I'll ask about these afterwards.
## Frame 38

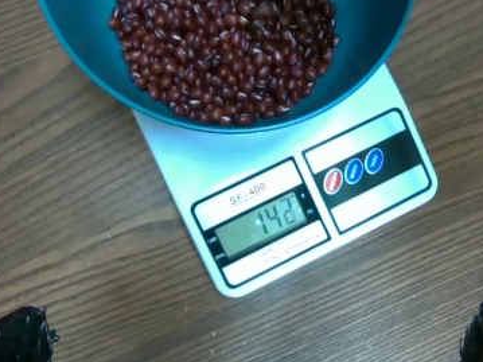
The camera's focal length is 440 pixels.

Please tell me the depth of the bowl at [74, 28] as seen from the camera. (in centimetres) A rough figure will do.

About 20 centimeters

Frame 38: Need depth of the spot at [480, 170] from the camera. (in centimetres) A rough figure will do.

About 28 centimeters

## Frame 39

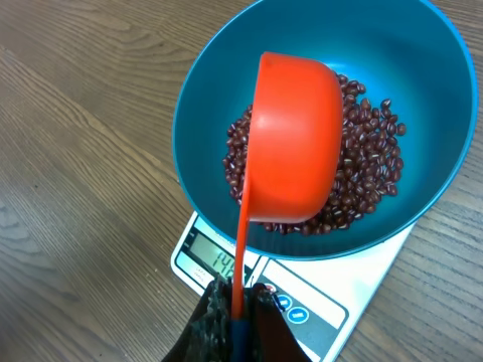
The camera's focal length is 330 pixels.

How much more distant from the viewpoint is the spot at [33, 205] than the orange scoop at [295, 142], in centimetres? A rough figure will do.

About 30 centimeters

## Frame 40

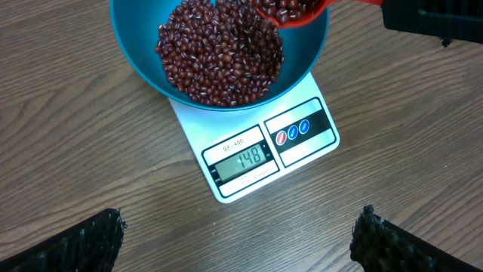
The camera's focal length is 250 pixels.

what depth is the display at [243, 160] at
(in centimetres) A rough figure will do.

About 26 centimeters

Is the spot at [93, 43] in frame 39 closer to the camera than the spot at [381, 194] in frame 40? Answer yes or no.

No

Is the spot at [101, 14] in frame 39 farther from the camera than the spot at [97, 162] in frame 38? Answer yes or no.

Yes

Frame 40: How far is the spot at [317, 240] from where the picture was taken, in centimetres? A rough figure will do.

About 28 centimeters

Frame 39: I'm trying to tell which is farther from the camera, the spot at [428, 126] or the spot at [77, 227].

The spot at [77, 227]

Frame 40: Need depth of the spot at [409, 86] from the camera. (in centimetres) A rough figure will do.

About 30 centimeters

